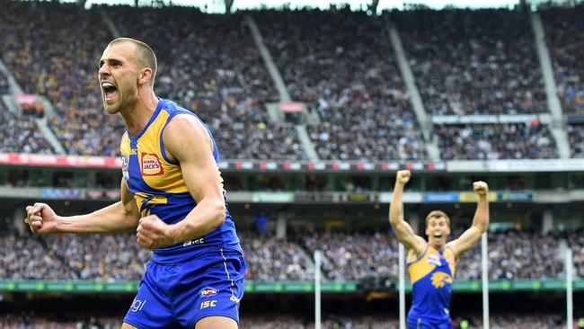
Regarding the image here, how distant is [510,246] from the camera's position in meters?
47.4

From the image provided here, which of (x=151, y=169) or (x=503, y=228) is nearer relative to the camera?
(x=151, y=169)

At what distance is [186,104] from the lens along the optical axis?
51344 millimetres

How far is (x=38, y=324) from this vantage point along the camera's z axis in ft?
143

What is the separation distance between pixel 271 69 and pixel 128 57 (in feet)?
163

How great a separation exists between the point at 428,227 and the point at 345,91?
139ft

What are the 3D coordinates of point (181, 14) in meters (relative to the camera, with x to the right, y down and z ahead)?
(-7.05, -9.58, 58.53)

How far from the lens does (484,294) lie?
114 feet

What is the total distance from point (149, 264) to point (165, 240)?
137cm

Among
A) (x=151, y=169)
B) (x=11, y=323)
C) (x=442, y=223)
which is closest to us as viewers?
(x=151, y=169)

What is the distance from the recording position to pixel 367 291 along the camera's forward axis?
45.3 m

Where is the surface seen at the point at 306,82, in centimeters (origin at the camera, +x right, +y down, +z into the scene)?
(89, -494, 5488)

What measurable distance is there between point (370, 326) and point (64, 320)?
15158 mm

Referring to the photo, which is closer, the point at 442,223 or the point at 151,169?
the point at 151,169

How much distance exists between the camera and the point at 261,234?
5088 cm

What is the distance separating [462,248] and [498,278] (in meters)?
33.8

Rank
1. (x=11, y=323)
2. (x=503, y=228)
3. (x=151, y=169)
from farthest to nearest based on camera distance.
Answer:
(x=503, y=228) > (x=11, y=323) > (x=151, y=169)

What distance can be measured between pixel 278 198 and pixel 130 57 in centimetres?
4341

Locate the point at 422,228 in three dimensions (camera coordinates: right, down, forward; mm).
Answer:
(7828, 3847, 54719)

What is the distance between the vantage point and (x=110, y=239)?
46.3 metres

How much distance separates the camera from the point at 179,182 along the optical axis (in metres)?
6.35

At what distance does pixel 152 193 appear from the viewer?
256 inches

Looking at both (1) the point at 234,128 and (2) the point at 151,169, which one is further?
(1) the point at 234,128
